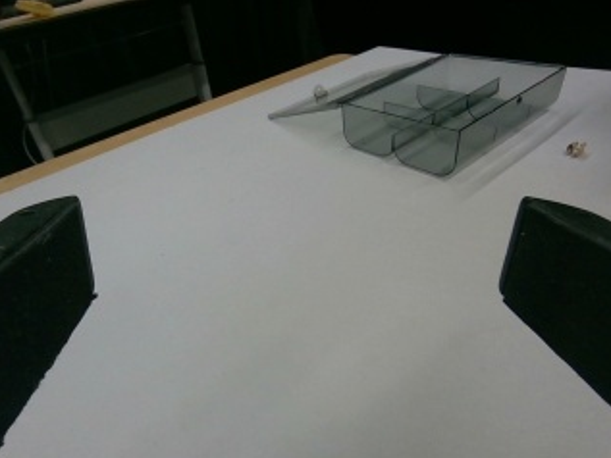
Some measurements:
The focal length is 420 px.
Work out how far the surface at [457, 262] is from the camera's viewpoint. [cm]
27.8 cm.
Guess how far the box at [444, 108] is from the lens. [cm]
That's 45.3 cm.
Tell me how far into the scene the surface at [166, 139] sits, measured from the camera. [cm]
It's about 49.3 cm away.
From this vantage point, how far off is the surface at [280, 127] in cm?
It's about 48.7 cm away.
